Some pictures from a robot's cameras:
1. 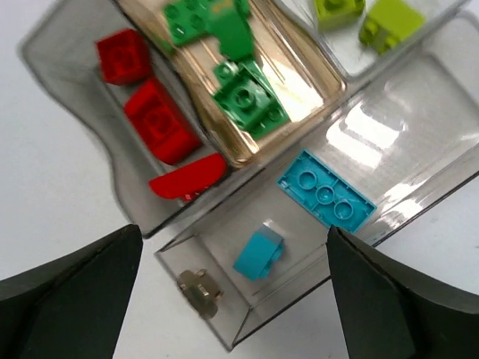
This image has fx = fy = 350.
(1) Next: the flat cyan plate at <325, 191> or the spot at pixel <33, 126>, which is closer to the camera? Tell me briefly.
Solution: It's the flat cyan plate at <325, 191>.
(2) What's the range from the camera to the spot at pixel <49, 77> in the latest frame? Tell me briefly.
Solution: Somewhere near 0.252 metres.
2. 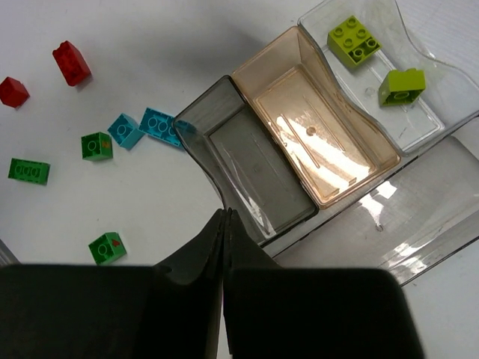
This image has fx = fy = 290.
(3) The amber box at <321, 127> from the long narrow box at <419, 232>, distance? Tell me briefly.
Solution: 0.145 metres or so.
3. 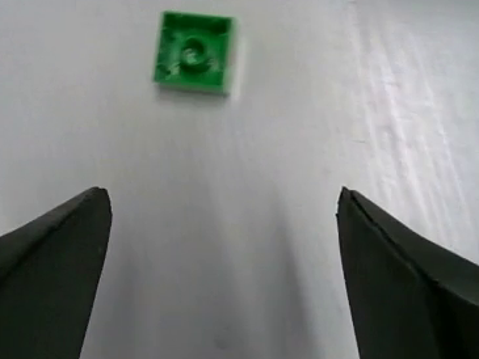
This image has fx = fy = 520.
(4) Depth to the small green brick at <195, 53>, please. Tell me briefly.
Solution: I'd estimate 0.224 metres.
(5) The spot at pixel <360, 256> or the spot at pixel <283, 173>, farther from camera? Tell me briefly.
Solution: I'd go with the spot at pixel <283, 173>.
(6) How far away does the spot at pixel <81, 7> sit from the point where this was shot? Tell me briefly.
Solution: Around 0.249 metres.
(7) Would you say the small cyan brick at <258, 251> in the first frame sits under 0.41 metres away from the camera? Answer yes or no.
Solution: Yes
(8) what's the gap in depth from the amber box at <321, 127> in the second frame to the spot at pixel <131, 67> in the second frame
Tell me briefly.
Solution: That's about 0.083 metres.
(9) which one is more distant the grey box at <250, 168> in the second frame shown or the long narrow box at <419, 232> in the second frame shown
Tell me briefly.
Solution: The grey box, it's more distant.
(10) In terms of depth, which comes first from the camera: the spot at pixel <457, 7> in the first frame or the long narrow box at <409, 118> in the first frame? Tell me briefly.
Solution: The spot at pixel <457, 7> in the first frame is nearer.
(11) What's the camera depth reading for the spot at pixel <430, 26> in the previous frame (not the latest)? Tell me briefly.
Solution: Close to 0.303 metres.
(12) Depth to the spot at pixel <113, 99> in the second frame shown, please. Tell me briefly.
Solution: Approximately 0.410 metres.
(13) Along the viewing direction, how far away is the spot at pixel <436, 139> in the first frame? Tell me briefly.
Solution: About 0.242 metres from the camera.
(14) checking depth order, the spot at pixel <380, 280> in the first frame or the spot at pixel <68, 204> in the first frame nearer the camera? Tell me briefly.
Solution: The spot at pixel <380, 280> in the first frame is closer to the camera.
